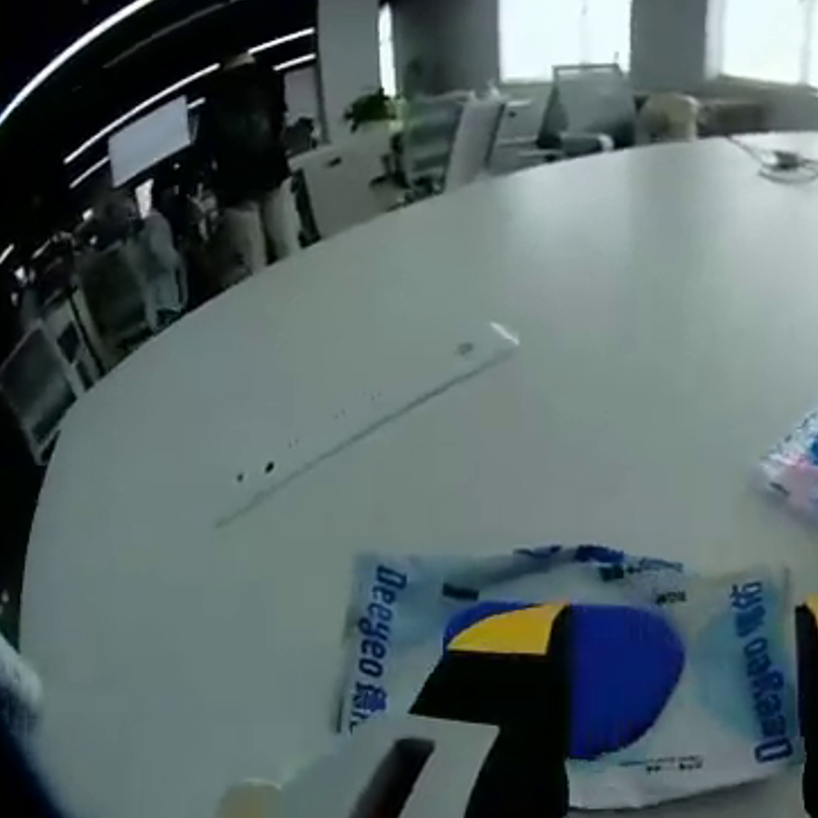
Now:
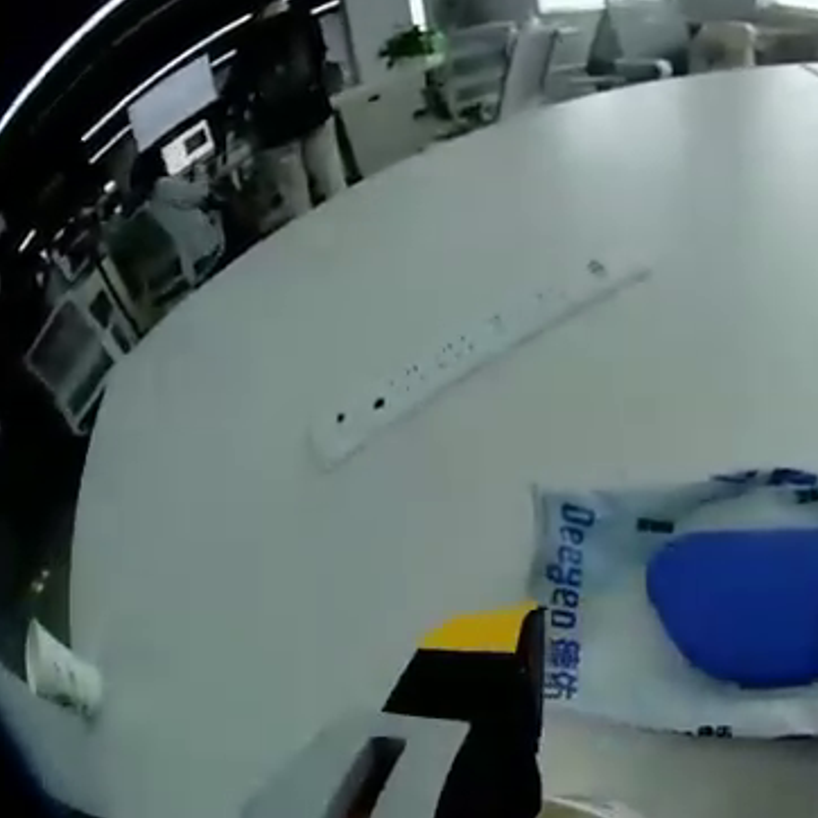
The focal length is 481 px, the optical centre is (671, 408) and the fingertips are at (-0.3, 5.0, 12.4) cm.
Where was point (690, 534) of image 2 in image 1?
[488, 603]
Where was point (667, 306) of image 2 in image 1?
[532, 384]
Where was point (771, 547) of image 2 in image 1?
[573, 621]
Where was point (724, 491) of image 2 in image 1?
[527, 564]
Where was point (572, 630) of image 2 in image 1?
[379, 678]
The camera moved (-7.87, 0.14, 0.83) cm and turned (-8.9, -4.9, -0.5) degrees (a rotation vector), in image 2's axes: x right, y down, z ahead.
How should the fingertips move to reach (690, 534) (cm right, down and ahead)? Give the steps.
Match in image 1: (488, 603)
Lens distortion: too large to triangulate
Depth by eye: about 21.6 cm
Right of the camera = (x - centre x) * depth / focal length = (690 - 671) * 21.6 / 481 = 0.9 cm
Down from the camera = (y - centre y) * depth / focal length = (534 - 408) * 21.6 / 481 = 5.7 cm
Offset = (right, down, depth) - fingertips = (0.9, 5.7, 21.6) - (-0.3, 5.0, 12.4) = (1.2, 0.7, 9.2) cm
Would the fingertips close on that exact spot? no
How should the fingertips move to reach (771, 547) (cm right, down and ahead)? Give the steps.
Match in image 1: (573, 621)
Lens distortion: too large to triangulate
Depth by eye: about 21.0 cm
Right of the camera: about 4.6 cm
Down from the camera: about 6.4 cm
Offset = (right, down, depth) - fingertips = (4.6, 6.4, 21.0) - (-0.3, 5.0, 12.4) = (4.9, 1.4, 8.6) cm
Would the fingertips close on that exact spot? no
